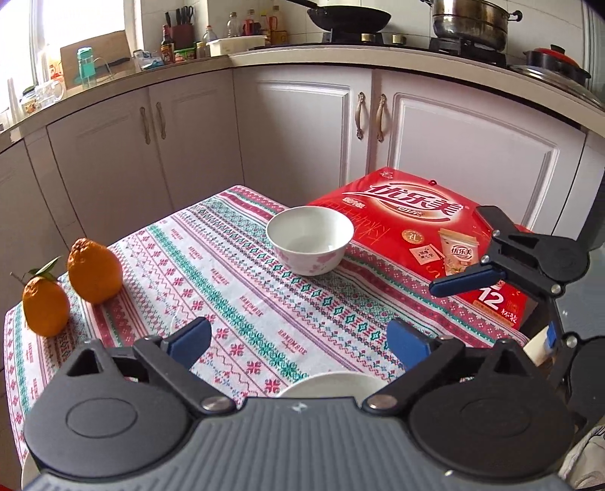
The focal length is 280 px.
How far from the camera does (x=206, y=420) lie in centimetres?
4.9

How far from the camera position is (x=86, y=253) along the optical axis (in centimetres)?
27.8

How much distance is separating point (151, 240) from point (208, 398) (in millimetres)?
441

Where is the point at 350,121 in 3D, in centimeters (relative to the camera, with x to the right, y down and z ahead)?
(15.0, -39.0, 76.0)

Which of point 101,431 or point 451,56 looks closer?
point 101,431

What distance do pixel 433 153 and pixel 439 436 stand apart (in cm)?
75.8

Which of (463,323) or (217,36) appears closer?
(463,323)

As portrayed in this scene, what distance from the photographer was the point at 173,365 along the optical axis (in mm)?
79

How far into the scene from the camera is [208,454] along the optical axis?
0.039 m

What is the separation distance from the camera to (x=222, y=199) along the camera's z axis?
525 millimetres

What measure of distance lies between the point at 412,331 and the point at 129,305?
34.4 centimetres

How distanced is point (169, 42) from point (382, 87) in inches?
42.99

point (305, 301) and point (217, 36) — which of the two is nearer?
point (305, 301)

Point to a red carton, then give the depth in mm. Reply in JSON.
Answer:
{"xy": [416, 227], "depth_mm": 466}

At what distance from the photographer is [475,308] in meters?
0.304

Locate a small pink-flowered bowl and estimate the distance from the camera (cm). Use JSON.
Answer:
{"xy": [310, 238], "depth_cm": 39.9}

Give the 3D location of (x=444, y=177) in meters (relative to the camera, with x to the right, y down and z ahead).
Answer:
(0.388, -0.204, 0.667)

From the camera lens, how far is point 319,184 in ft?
3.236

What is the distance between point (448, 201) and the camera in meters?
0.542
